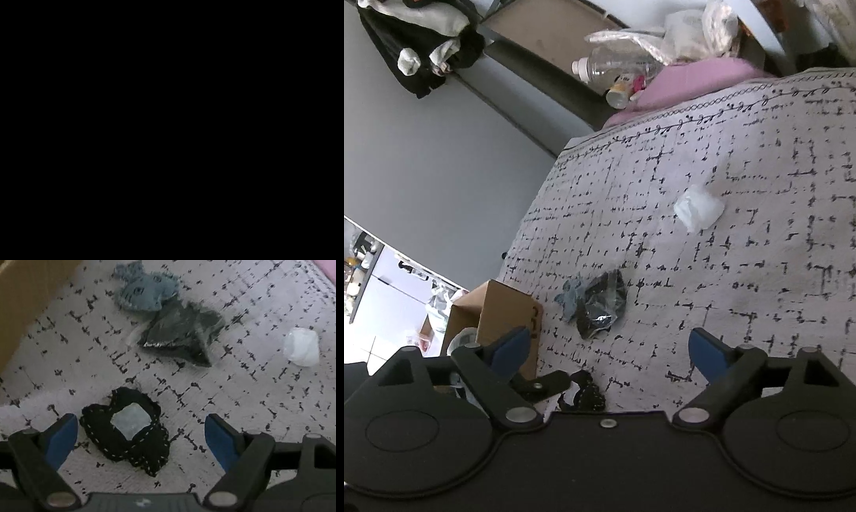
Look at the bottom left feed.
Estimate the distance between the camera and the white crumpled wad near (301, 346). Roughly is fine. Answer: I'd estimate 274 mm.
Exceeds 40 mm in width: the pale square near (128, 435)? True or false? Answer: False.
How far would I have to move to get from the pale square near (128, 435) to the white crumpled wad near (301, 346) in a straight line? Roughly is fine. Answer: Close to 219 mm.
